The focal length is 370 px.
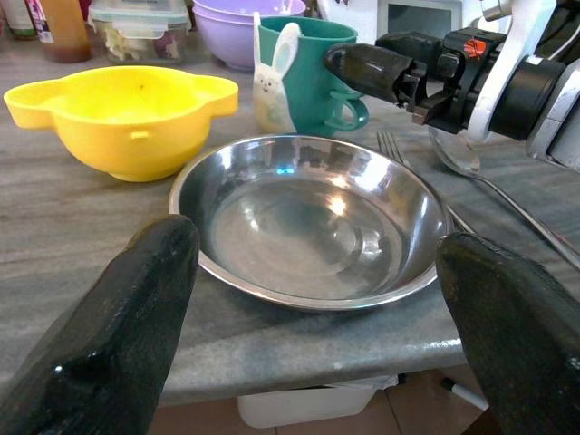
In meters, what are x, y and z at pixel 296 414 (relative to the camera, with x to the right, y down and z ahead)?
(0.008, 0.428, 0.786)

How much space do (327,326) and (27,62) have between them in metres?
0.47

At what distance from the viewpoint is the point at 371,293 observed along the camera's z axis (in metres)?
0.20

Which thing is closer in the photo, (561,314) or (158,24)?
(561,314)

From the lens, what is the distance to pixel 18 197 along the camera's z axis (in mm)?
236

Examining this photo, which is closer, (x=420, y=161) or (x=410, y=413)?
(x=420, y=161)

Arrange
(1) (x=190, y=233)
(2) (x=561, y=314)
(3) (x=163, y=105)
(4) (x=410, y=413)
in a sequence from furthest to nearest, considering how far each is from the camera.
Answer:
(4) (x=410, y=413) → (3) (x=163, y=105) → (1) (x=190, y=233) → (2) (x=561, y=314)

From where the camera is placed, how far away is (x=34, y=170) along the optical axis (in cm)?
26.0

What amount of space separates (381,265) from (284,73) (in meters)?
0.15

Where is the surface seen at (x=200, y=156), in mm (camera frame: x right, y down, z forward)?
(-58, -38, 233)

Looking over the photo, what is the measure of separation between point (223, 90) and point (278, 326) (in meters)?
0.18

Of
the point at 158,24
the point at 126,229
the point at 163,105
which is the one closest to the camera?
the point at 126,229

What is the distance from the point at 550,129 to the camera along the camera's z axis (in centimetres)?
19.8

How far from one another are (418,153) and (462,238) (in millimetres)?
261

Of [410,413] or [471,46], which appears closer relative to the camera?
[471,46]

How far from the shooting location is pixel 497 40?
206 millimetres

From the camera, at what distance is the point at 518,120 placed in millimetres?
206

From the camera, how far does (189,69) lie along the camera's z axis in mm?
458

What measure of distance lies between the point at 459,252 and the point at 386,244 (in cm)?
13.7

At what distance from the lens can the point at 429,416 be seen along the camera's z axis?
33.84 inches

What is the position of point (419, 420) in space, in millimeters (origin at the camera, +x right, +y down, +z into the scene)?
(294, 479, 851)

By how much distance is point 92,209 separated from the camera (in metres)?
0.23

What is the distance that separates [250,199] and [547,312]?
0.651ft
